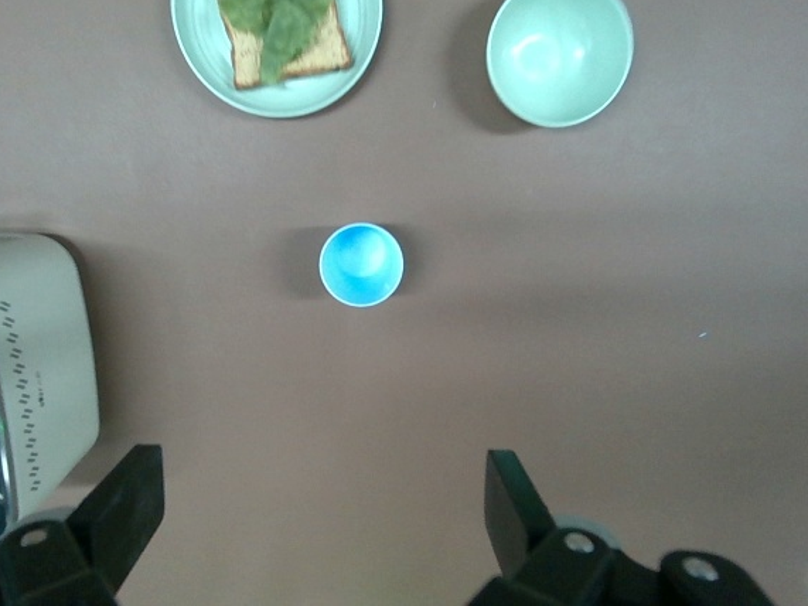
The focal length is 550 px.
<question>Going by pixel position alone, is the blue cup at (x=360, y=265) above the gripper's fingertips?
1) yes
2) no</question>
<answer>1) yes</answer>
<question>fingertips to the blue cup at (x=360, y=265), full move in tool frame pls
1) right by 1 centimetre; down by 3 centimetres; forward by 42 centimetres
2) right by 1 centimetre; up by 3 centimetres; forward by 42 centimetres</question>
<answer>2) right by 1 centimetre; up by 3 centimetres; forward by 42 centimetres</answer>
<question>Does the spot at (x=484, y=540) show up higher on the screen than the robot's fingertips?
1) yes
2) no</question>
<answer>2) no</answer>
